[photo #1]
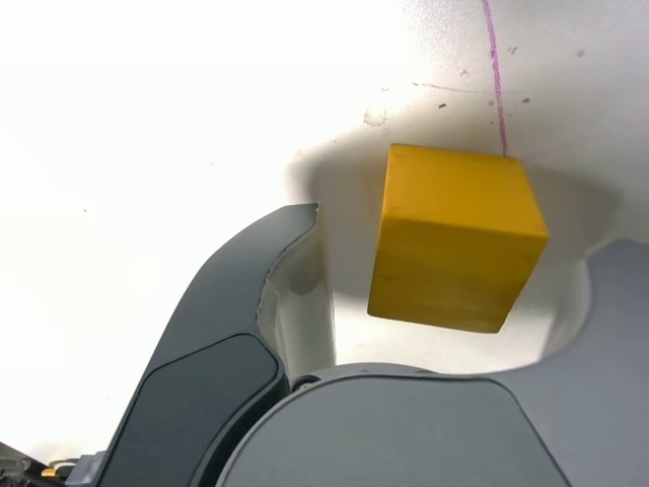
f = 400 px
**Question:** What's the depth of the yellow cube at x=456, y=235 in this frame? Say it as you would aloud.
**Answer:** nine centimetres

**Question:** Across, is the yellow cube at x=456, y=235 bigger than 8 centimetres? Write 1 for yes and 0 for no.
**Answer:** 0

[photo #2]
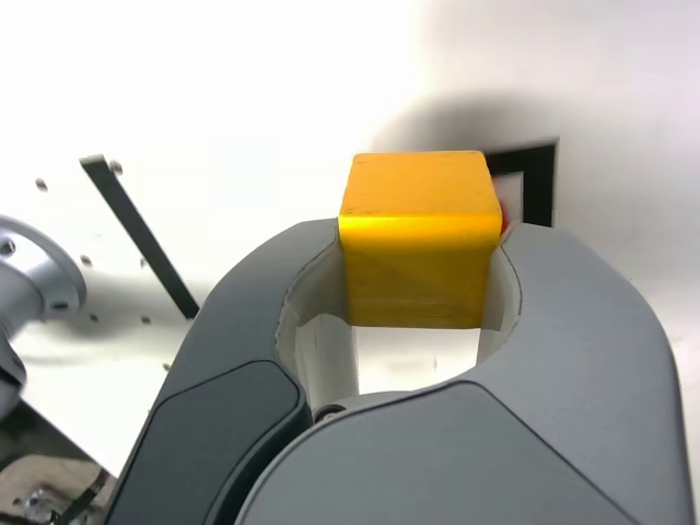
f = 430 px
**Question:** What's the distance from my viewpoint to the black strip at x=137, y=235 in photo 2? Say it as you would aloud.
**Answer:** thirty-one centimetres

